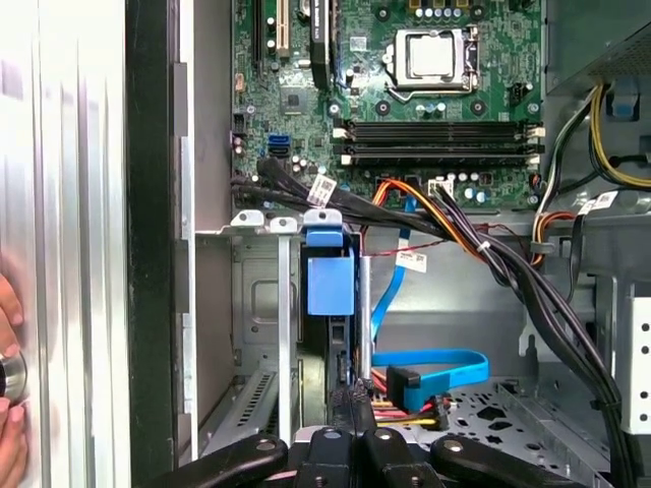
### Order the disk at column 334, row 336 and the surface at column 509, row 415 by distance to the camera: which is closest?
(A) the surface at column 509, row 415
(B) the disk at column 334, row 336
B

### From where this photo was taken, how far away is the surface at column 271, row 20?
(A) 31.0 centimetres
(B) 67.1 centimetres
A

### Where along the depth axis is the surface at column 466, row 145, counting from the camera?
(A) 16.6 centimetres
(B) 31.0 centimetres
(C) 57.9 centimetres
B

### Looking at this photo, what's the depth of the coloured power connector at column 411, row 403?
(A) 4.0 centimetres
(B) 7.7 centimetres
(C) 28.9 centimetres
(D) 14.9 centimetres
D

